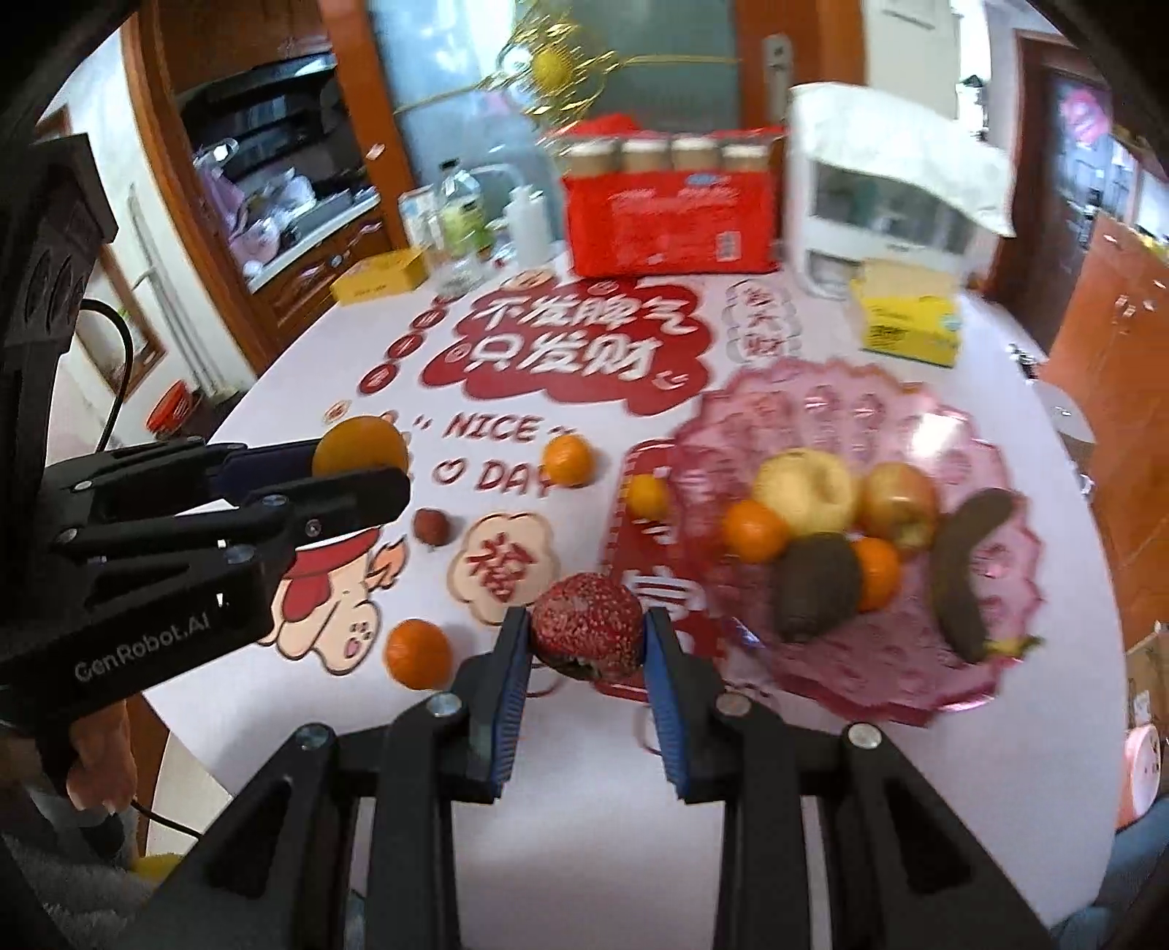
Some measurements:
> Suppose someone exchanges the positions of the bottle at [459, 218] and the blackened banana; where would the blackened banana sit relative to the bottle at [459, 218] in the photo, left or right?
left
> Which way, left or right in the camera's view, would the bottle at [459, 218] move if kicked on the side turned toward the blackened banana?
left
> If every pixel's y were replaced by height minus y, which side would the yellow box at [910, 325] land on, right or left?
right
